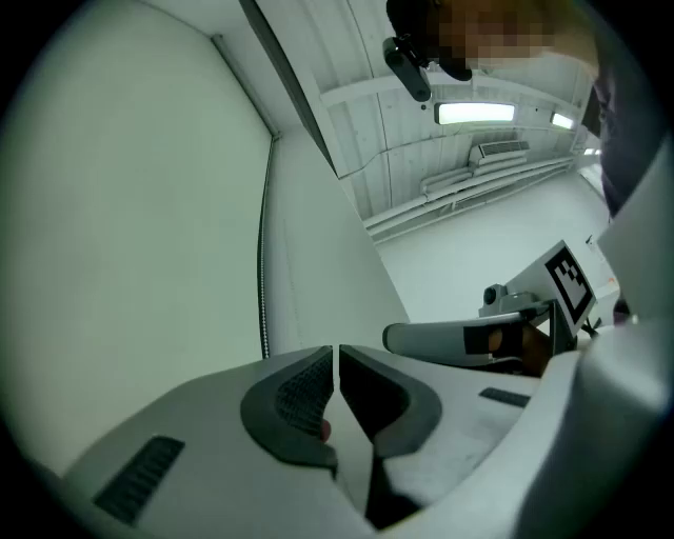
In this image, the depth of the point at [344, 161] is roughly 4.6 ft.
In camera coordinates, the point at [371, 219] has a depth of 5.7 ft.
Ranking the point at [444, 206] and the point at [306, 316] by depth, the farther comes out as the point at [444, 206].
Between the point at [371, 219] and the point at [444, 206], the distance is 3.4 ft.
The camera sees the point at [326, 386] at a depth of 0.3 ft.
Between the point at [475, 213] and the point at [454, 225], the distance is 1.4 ft.
